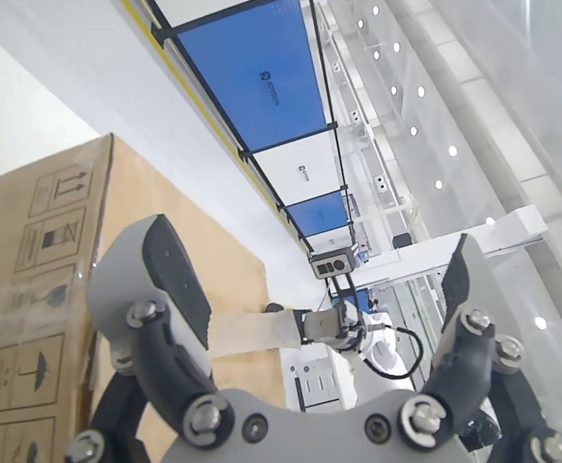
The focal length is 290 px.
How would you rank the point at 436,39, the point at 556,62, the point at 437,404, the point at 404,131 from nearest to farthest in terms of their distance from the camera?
1. the point at 437,404
2. the point at 556,62
3. the point at 436,39
4. the point at 404,131

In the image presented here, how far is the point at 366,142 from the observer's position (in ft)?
22.105

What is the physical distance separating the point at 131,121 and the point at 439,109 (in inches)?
253.58

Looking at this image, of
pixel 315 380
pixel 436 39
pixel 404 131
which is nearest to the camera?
pixel 315 380

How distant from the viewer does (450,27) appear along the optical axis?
17.208ft

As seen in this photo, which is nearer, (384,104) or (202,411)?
(202,411)

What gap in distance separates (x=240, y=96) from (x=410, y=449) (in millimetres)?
2858

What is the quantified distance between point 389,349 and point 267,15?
2344 millimetres

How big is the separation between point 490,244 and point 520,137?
199.6cm

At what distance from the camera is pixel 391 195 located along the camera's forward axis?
6620 millimetres

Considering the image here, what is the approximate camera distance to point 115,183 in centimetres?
20.3

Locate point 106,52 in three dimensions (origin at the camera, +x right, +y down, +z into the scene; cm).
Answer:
(-89.8, -91.5, 152.3)

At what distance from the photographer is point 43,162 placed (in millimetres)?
224

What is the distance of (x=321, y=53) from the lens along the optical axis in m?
2.291

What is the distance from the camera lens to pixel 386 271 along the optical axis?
18.191 ft

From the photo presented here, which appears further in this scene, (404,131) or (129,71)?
(404,131)

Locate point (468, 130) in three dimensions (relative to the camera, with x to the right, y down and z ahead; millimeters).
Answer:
(3781, -2055, 5387)

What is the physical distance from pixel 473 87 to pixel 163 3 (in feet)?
17.980

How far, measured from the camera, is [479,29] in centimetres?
469.7

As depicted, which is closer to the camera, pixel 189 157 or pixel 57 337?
pixel 57 337

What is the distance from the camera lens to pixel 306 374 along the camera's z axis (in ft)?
8.588

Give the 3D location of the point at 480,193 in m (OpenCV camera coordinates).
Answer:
(4.055, -0.764, 5.438)

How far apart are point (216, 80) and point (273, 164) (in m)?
1.178
